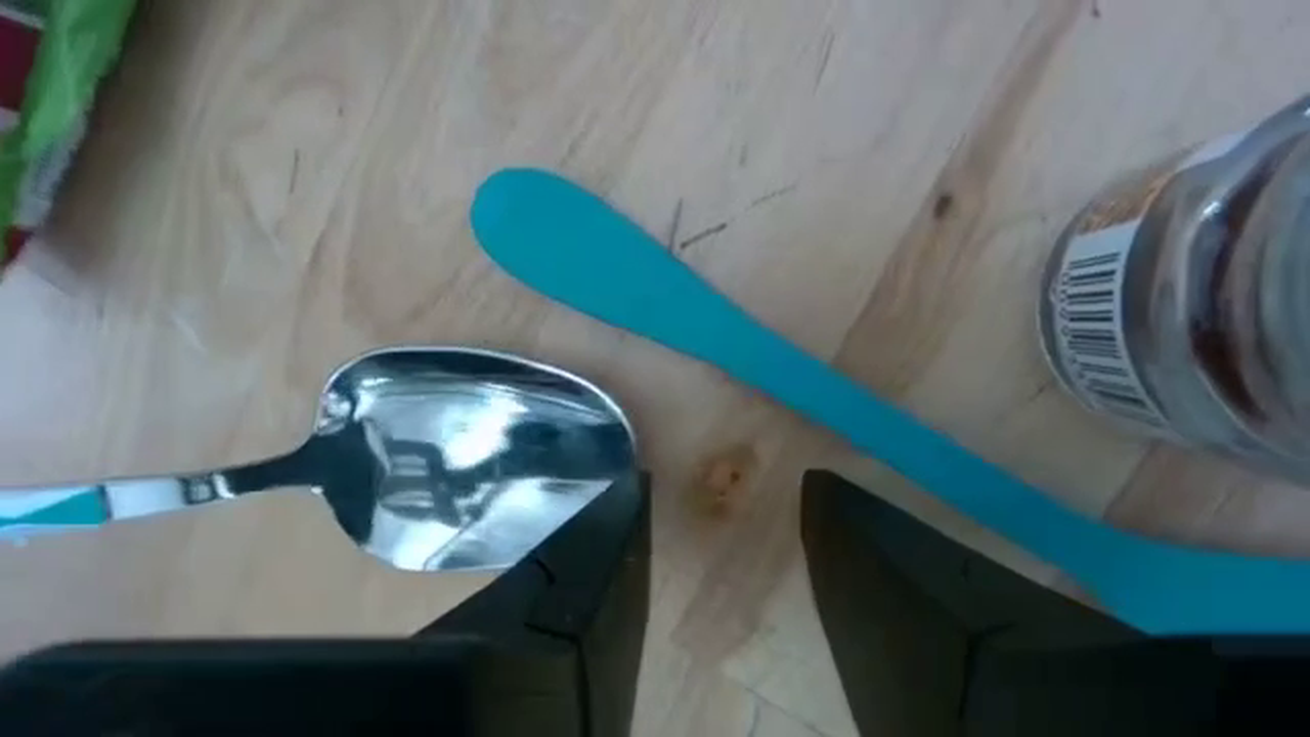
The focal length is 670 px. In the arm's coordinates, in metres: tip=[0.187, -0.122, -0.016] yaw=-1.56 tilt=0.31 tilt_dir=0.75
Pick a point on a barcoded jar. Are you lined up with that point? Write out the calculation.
Barcoded jar: pixel (1200, 287)
Spot straight below the gripper: (722, 489)
Gap right in the image: about 0.052 m
Gap up in the image: about 0.032 m
Image right, in the arm's axes = (cos(yaw), sin(yaw)) = (cos(-1.56), sin(-1.56)) = (0.011, -1.000)
Image up, in the arm's axes = (-sin(yaw), cos(yaw)) = (1.000, 0.011)
Move = gap right * image right + gap up * image up = 0.052 * (0.011, -1.000) + 0.032 * (1.000, 0.011) = (0.033, -0.052) m
Goal = tip + move = (0.187, -0.122) + (0.033, -0.052) = (0.220, -0.174) m
Distance to move = sqrt(0.033^2 + (-0.052)^2) = 0.062 m
Lined up (within 0.02 m)? 0.062 >= 0.02, so no
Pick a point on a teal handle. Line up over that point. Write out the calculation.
Teal handle: pixel (821, 379)
Spot straight below the gripper: (722, 489)
Gap right in the image: about 0.016 m
Gap up in the image: about 0.019 m
Image right, in the arm's axes = (cos(yaw), sin(yaw)) = (cos(-1.56), sin(-1.56)) = (0.011, -1.000)
Image up, in the arm's axes = (-sin(yaw), cos(yaw)) = (1.000, 0.011)
Move = gap right * image right + gap up * image up = 0.016 * (0.011, -1.000) + 0.019 * (1.000, 0.011) = (0.019, -0.016) m
Goal = tip + move = (0.187, -0.122) + (0.019, -0.016) = (0.206, -0.138) m
Distance to move = sqrt(0.019^2 + (-0.016)^2) = 0.025 m
Lined up to begin with (within 0.02 m)? 0.025 >= 0.02, so no
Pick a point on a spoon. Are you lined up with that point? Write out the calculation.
Spoon: pixel (482, 451)
Spot straight below the gripper: (722, 489)
Gap right in the image: about -0.041 m
Gap up in the image: about 0.005 m
Image right, in the arm's axes = (cos(yaw), sin(yaw)) = (cos(-1.56), sin(-1.56)) = (0.011, -1.000)
Image up, in the arm's axes = (-sin(yaw), cos(yaw)) = (1.000, 0.011)
Move = gap right * image right + gap up * image up = -0.041 * (0.011, -1.000) + 0.005 * (1.000, 0.011) = (0.005, 0.041) m
Goal = tip + move = (0.187, -0.122) + (0.005, 0.041) = (0.192, -0.081) m
Distance to move = sqrt(0.005^2 + 0.041^2) = 0.041 m
Lined up (within 0.02 m)? 0.041 >= 0.02, so no
